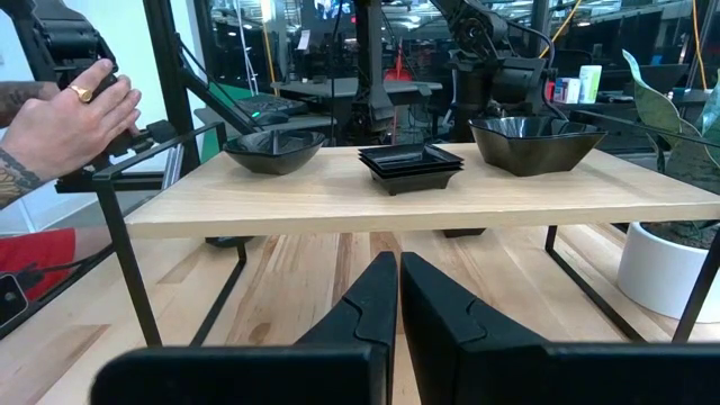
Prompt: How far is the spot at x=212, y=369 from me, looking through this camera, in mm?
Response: 35 mm

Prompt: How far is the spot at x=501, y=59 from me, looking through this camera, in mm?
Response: 525 mm

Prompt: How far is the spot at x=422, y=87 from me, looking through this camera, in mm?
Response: 1790 mm

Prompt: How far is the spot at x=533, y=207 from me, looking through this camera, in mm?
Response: 240 mm

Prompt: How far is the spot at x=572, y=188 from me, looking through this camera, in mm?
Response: 270 mm

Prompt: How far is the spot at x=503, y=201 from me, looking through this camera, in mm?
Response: 249 mm

